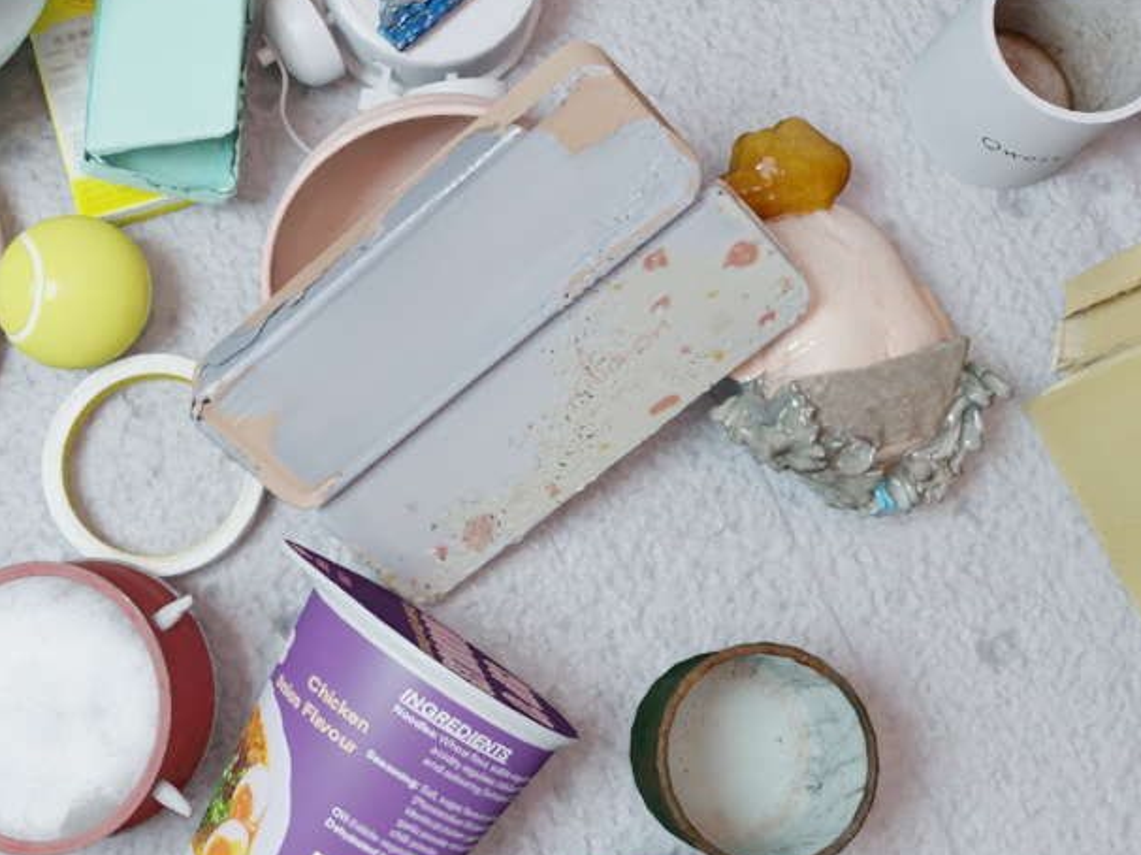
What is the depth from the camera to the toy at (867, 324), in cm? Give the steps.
Edge pixels: (735, 139), (963, 471)
Real size across the view ≈ 17.2 cm
Apparent size = sqrt((963 - 735)^2 + (471 - 139)^2) = 403 px
Focal length ≈ 1730 px
Distance = focal length * real size / apparent size = 1730 * 17.2 / 403 = 73.8 cm
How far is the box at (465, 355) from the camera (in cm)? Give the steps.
Edge pixels: (289, 504), (691, 148)
Real size across the view ≈ 21.2 cm
Apparent size = sqrt((691 - 289)^2 + (504 - 148)^2) = 537 px
Distance = focal length * real size / apparent size = 1730 * 21.2 / 537 = 68.3 cm
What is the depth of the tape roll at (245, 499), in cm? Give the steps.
Edge pixels: (93, 370), (204, 567)
Real size across the view ≈ 9.6 cm
Apparent size = sqrt((204 - 93)^2 + (567 - 370)^2) = 226 px
Distance = focal length * real size / apparent size = 1730 * 9.6 / 226 = 73.5 cm
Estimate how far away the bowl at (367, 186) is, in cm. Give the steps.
Edge pixels: (266, 300), (520, 85)
Real size across the view ≈ 13.9 cm
Apparent size = sqrt((520 - 266)^2 + (300 - 85)^2) = 333 px
Distance = focal length * real size / apparent size = 1730 * 13.9 / 333 = 72.2 cm
